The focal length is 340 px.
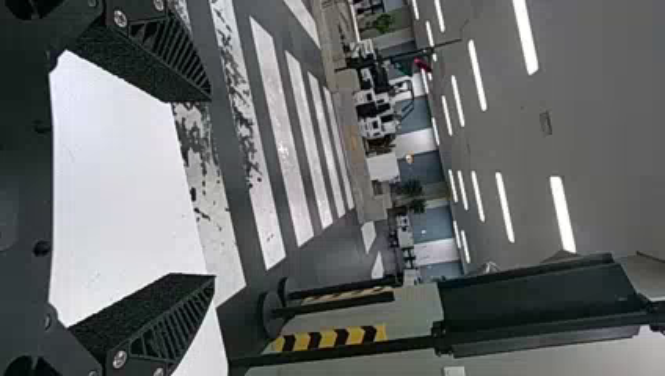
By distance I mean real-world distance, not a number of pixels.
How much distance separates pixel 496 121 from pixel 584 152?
2639 millimetres

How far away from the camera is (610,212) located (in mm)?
2799

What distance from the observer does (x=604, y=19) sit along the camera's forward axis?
95.33 inches

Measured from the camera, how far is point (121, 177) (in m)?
0.490

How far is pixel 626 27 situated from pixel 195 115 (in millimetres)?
2839

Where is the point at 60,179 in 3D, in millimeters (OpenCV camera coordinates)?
(-331, -9, 403)

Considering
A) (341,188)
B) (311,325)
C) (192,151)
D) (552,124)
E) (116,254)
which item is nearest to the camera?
(116,254)

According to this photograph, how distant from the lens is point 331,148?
5.529 m

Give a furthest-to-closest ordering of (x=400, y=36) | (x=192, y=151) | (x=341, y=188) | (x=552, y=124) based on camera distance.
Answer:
1. (x=400, y=36)
2. (x=341, y=188)
3. (x=552, y=124)
4. (x=192, y=151)

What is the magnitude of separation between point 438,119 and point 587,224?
386.61 inches

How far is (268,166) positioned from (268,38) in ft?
5.104

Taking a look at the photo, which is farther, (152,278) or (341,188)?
(341,188)

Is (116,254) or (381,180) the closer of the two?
(116,254)

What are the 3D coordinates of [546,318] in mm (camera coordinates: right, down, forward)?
(834, 530, 1350)

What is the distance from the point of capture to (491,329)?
52.57 inches

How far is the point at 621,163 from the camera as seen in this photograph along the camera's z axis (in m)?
2.539

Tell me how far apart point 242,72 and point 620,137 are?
2940 mm

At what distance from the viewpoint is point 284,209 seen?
10.192 feet

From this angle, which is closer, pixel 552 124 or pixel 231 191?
pixel 231 191

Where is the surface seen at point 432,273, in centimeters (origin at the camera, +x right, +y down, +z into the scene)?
(415.0, 383.7, 1499.2)

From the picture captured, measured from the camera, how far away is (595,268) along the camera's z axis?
1.361 m

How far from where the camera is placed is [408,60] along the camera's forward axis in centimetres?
628.7

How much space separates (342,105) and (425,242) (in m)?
9.887
